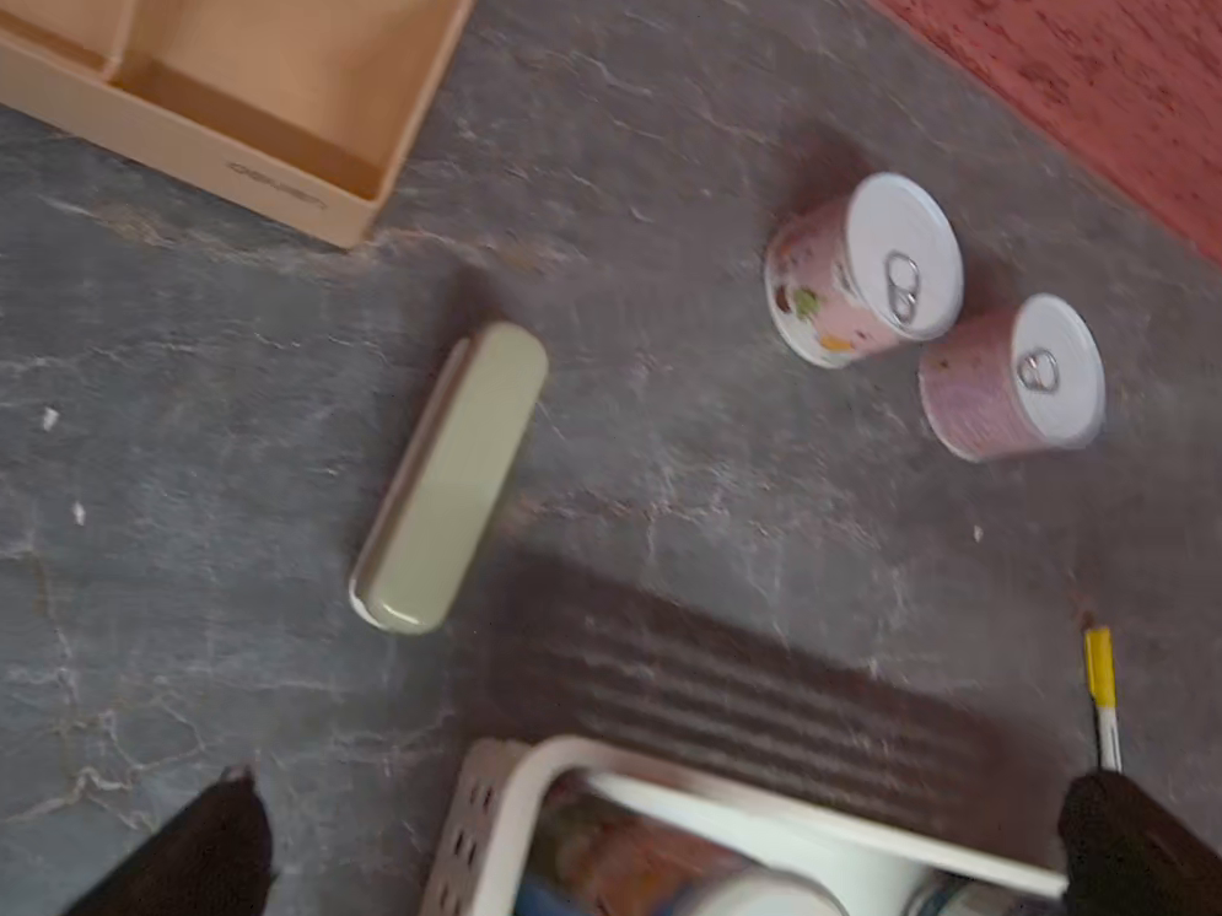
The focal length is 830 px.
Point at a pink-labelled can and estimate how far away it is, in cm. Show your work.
Pixel: (865, 258)
Edge pixels: (768, 297), (956, 241)
Size in the image = √((956 - 768)² + (297 - 241)²) = 196 px
Real size ≈ 9.6 cm
Distance from the camera = focal length · real size / size in the image = 830 · 9.6 / 196 = 40.7 cm
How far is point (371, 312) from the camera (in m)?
0.32
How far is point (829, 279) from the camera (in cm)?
38.3
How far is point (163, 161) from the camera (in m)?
0.28
